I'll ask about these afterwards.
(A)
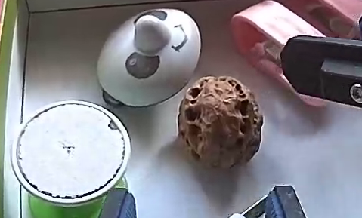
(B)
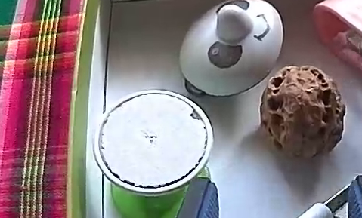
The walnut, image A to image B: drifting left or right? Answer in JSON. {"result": "right"}
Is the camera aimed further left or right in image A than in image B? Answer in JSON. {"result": "right"}
